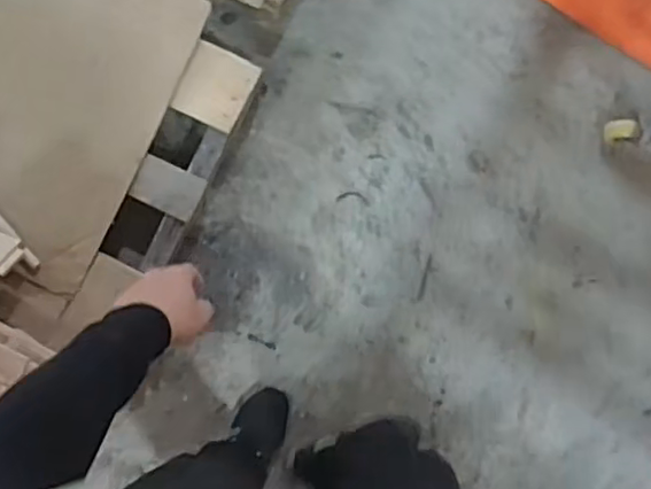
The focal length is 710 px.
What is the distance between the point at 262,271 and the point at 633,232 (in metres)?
0.700

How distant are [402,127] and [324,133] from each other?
154 millimetres

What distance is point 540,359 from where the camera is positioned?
1.421 metres

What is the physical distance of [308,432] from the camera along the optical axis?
1.357 meters

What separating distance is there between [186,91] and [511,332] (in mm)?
747

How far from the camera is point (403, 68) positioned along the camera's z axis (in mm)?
1478

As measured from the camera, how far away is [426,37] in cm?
149.5

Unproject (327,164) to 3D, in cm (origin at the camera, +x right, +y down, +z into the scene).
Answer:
(-0.2, -15.7, 140.6)

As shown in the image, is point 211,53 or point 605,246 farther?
point 605,246

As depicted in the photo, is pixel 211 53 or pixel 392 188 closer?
pixel 211 53

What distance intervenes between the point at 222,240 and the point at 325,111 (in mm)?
334

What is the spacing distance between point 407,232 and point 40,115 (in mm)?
739

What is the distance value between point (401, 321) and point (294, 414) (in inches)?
10.52

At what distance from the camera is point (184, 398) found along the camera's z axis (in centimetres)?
135.1

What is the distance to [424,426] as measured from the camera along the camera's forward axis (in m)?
1.391

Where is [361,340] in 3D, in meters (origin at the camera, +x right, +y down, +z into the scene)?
(0.058, 0.180, 1.401)

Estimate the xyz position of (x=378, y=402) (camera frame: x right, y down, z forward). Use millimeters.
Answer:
(88, 292, 1393)

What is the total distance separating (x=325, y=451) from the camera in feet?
4.099

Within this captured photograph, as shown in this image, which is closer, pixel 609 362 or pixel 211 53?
pixel 211 53

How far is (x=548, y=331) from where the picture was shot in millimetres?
1433

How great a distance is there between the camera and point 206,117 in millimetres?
1307
